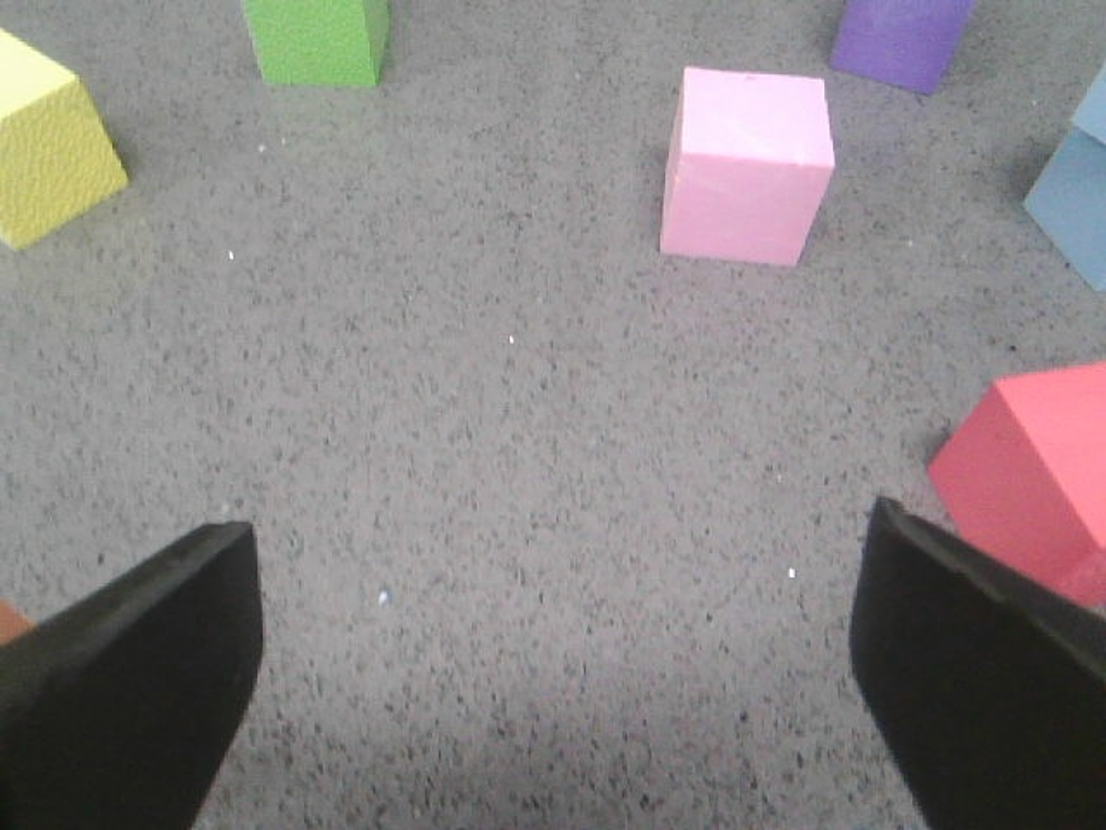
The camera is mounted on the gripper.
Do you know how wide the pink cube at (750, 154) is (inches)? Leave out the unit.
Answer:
2.6
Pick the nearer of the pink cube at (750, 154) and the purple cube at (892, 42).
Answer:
pink cube
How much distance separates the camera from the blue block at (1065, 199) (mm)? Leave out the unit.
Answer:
391
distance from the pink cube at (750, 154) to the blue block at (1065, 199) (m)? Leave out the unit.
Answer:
0.161
